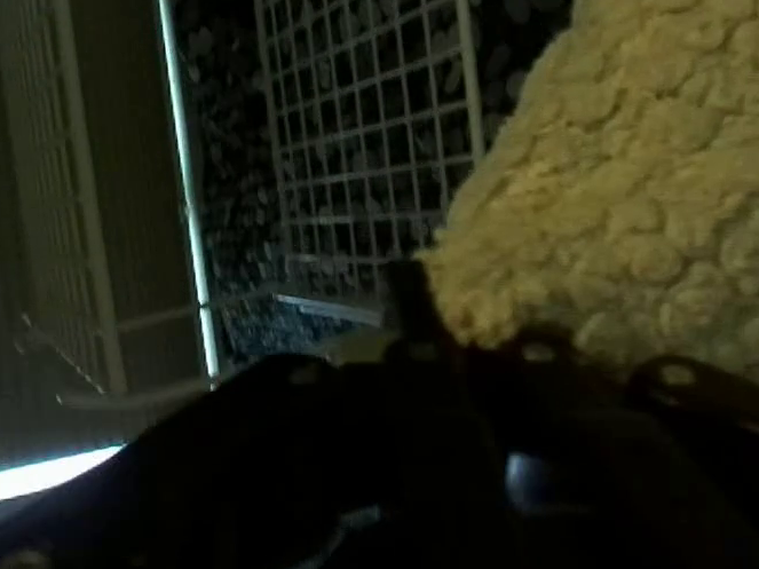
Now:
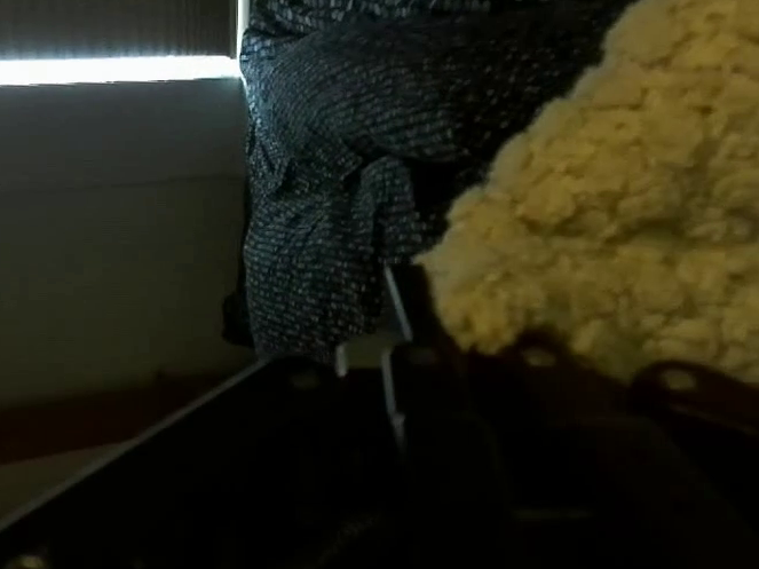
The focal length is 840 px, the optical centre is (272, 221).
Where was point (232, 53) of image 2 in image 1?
hidden
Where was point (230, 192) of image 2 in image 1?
hidden
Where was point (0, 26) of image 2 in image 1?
out of view
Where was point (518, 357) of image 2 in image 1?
on the gripper
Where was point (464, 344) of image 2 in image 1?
on the gripper
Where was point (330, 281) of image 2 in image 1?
out of view
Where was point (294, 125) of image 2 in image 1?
hidden
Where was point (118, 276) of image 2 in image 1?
out of view
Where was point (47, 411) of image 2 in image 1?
out of view
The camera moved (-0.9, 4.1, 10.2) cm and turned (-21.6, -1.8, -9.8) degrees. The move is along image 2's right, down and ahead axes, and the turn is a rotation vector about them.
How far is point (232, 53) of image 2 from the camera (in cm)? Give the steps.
Match in image 1: hidden, so can't triangulate
Depth by eye ≈ 115.7 cm
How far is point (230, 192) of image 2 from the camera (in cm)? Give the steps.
Match in image 1: hidden, so can't triangulate
Depth by eye ≈ 123.4 cm
